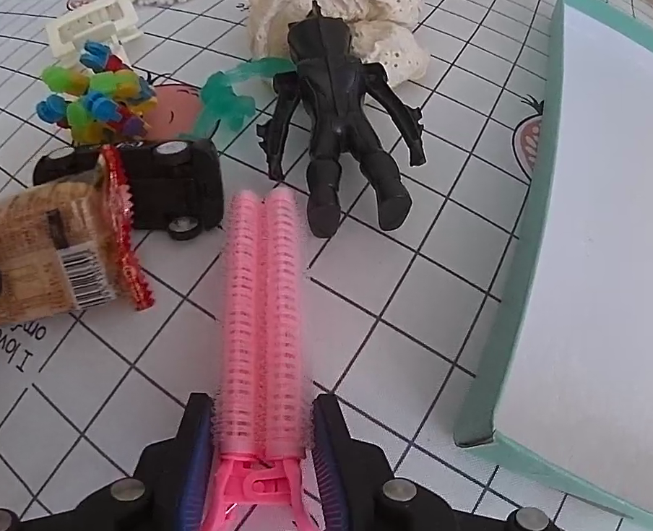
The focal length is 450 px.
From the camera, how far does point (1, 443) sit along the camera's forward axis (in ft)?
0.37

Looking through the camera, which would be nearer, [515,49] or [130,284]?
[130,284]

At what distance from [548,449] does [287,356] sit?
0.09 m

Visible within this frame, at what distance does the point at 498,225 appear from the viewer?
16.3cm

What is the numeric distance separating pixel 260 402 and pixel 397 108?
11.5 cm

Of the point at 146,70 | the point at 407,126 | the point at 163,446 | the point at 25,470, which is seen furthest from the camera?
the point at 146,70

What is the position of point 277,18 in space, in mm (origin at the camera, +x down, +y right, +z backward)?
(-110, -18, -175)

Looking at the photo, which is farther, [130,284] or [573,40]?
[573,40]

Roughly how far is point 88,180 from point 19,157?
10.7 centimetres

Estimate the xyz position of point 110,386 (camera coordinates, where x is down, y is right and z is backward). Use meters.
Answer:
(0.039, -0.069, -0.127)

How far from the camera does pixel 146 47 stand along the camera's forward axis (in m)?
0.21

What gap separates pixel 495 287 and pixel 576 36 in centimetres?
20.4

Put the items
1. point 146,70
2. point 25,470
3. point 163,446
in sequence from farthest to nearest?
1. point 146,70
2. point 25,470
3. point 163,446

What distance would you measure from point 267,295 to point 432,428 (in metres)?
0.06

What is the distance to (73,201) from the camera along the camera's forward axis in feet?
0.35

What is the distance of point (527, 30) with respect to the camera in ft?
0.78

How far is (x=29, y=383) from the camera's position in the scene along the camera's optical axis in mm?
125

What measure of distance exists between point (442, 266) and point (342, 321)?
41 mm

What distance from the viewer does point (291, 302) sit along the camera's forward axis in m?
0.13

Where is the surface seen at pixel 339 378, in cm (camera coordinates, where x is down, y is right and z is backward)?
(3.4, 0.5, -13.3)

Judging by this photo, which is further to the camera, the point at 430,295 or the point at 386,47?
the point at 386,47

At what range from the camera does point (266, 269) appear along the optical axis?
0.13 metres

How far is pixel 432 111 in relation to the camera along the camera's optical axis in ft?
0.62
